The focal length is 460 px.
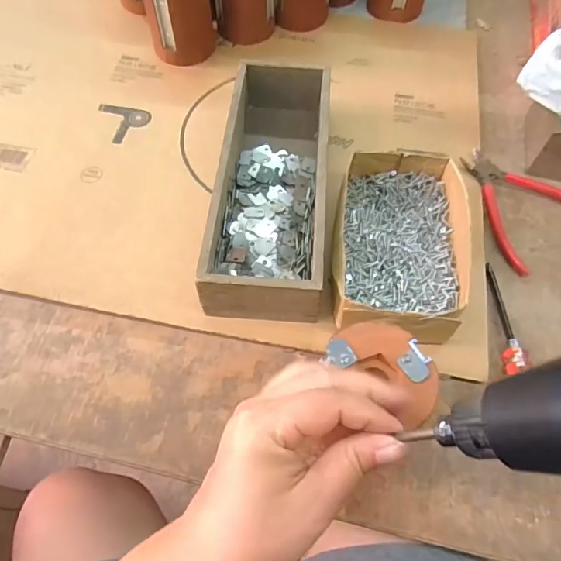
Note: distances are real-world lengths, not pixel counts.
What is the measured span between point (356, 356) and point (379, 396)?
0.255 feet

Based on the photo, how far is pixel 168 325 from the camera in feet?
1.34

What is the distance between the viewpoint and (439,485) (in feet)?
1.17

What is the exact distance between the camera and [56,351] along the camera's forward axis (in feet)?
1.33

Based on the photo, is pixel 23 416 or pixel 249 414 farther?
pixel 23 416

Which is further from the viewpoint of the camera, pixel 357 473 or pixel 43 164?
pixel 43 164

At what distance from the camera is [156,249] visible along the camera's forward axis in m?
0.44

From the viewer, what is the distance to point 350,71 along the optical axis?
588 mm

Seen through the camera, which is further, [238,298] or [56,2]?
[56,2]

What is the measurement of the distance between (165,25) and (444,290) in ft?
1.48

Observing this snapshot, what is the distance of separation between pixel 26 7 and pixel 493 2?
667 mm

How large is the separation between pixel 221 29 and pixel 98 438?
527 mm

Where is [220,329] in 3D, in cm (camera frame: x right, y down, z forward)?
(-5.3, 4.3, 40.3)

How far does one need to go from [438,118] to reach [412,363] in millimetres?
365

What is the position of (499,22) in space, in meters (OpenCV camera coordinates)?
(0.313, -0.368, 0.655)

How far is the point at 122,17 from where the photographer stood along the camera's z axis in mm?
633

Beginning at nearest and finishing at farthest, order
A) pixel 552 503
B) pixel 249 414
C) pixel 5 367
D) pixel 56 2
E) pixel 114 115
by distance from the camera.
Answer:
pixel 249 414, pixel 552 503, pixel 5 367, pixel 114 115, pixel 56 2

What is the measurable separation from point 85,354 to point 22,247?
0.12 metres

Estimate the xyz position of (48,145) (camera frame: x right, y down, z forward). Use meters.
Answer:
(-0.257, -0.150, 0.508)

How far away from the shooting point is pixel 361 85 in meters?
0.57

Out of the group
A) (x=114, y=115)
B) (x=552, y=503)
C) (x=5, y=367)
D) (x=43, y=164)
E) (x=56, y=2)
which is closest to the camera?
(x=552, y=503)

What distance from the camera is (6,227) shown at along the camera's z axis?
1.453 ft

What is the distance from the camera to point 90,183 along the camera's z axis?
48.1 cm
